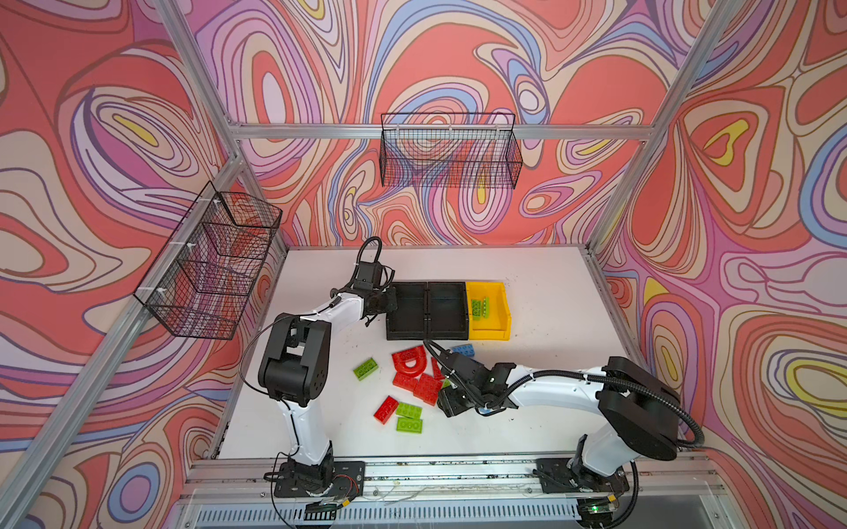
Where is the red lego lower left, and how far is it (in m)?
(389, 404), 0.840 m
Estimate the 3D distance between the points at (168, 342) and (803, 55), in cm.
136.0
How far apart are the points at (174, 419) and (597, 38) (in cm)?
133.1
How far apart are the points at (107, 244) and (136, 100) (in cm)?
30.0
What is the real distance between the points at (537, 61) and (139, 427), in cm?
121.5
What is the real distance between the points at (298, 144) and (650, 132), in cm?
102.8
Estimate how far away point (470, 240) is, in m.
1.27
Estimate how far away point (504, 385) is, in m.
0.60
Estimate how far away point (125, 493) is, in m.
0.59
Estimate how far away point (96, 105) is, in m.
0.56
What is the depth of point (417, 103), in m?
0.90
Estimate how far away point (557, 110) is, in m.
0.91
